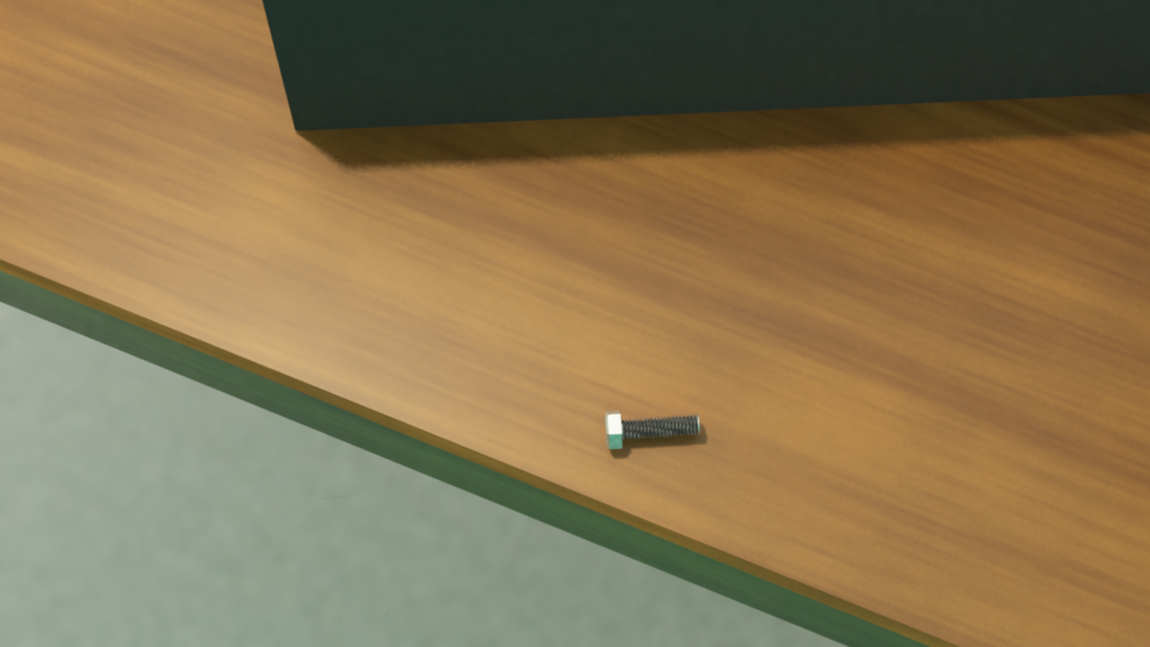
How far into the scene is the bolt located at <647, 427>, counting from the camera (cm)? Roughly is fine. 52 cm
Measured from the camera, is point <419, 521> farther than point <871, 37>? Yes
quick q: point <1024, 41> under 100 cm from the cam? Yes
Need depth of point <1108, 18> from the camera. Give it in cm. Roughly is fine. 52 cm
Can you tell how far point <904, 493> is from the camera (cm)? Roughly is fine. 52 cm
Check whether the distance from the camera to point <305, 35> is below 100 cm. Yes
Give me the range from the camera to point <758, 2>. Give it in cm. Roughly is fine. 50 cm
